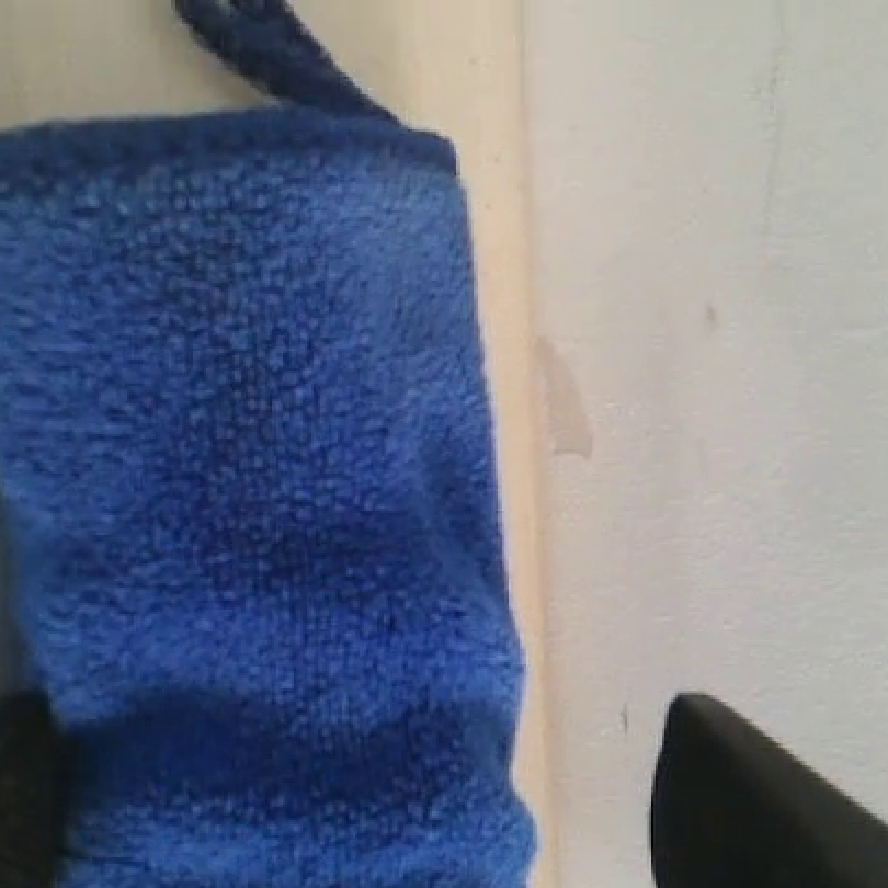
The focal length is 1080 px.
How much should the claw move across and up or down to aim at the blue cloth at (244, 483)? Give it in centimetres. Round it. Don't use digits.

One centimetre left; three centimetres up

